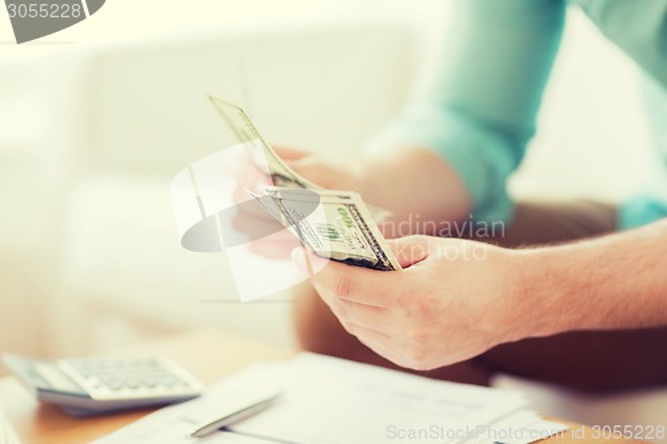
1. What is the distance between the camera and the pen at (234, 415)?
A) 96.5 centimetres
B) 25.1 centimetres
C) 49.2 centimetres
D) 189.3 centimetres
A
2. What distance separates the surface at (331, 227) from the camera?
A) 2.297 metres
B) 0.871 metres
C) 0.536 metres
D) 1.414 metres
B
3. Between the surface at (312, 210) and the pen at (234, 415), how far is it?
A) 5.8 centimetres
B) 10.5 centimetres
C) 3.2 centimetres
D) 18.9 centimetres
D
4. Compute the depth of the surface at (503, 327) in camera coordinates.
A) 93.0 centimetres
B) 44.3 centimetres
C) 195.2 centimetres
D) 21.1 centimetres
A
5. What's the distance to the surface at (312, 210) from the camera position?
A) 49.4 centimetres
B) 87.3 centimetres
B
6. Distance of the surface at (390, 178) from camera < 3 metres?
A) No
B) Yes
B
